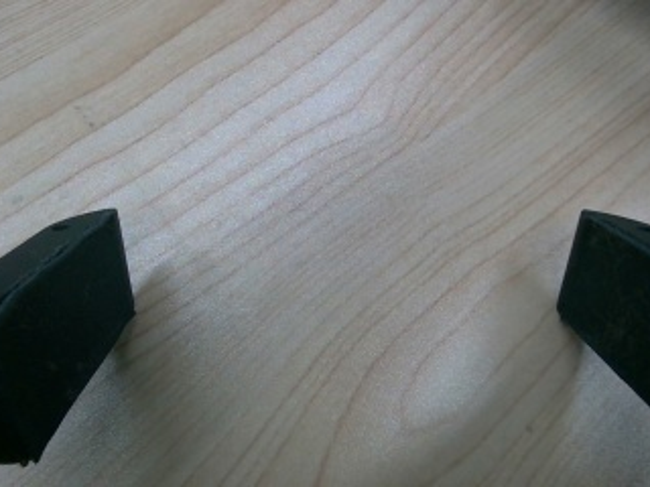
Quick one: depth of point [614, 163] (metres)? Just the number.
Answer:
0.113
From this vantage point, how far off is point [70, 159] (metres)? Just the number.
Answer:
0.103
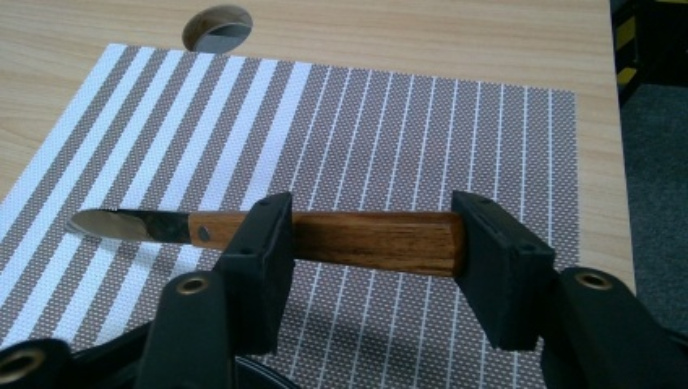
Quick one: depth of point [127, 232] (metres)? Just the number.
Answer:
0.166
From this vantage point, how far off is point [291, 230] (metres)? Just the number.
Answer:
0.099
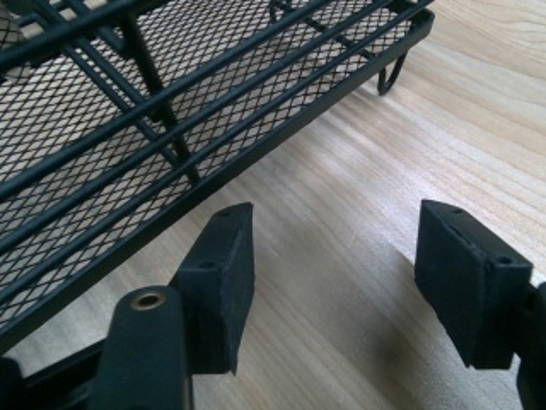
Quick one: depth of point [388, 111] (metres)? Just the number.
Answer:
0.138
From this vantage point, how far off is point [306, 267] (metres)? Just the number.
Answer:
0.108
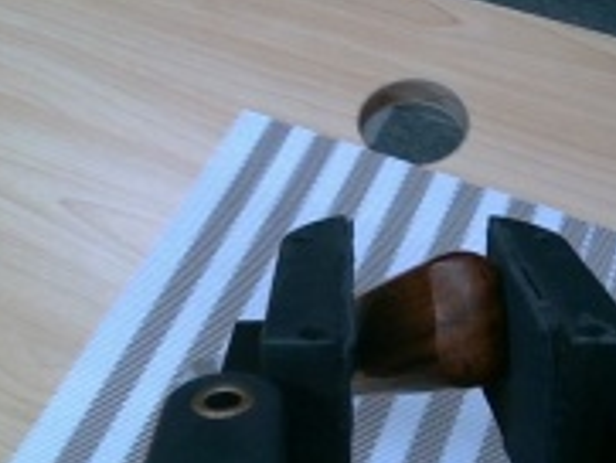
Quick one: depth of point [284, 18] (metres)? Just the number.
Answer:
0.371
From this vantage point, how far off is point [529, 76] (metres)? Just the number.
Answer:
0.338
